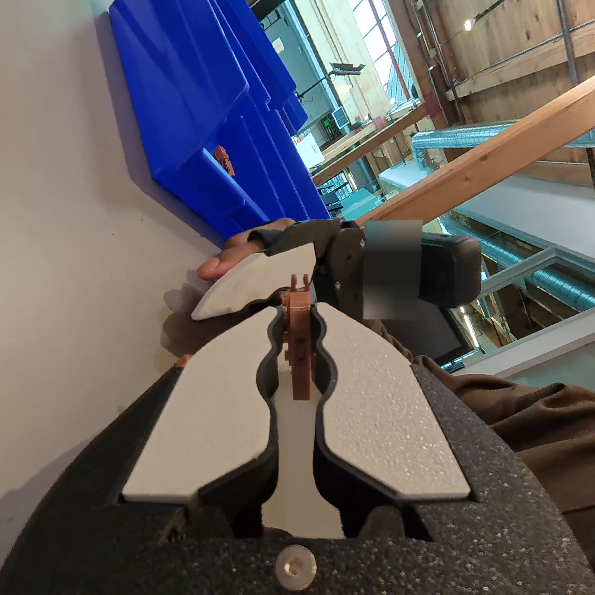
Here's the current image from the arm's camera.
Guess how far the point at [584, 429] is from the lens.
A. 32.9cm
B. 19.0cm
A
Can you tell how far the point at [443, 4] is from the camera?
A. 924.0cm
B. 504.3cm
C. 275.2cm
B
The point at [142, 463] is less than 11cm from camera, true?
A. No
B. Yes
B
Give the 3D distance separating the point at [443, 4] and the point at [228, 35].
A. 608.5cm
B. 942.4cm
A
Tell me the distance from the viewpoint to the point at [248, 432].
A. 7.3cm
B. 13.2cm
A
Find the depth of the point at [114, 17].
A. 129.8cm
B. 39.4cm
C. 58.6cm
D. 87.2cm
B
